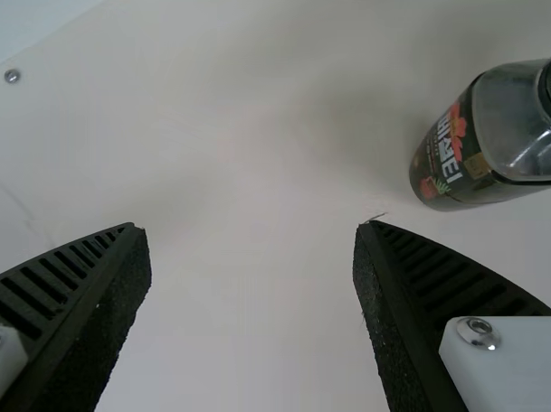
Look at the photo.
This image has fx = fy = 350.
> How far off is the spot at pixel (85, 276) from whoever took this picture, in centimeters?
9.1
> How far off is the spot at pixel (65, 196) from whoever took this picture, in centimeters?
30.9
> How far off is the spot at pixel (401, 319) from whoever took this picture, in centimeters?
7.8
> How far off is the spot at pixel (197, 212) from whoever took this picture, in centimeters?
30.2
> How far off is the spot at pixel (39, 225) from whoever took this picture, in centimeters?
30.6
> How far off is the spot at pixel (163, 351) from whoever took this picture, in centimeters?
28.5
